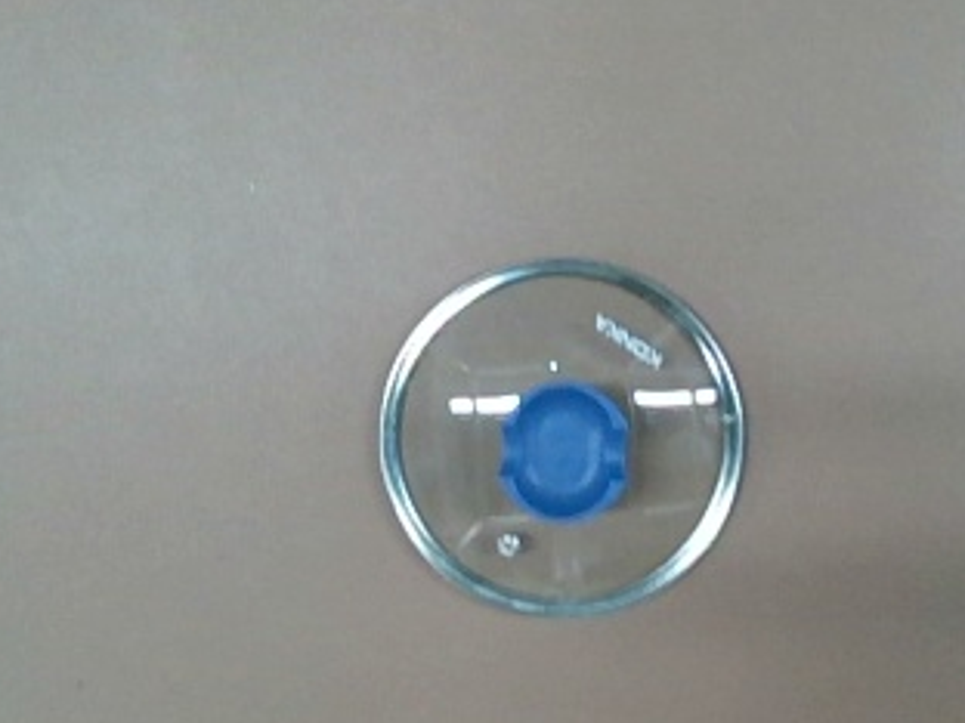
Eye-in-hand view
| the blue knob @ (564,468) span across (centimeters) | 5.3 |
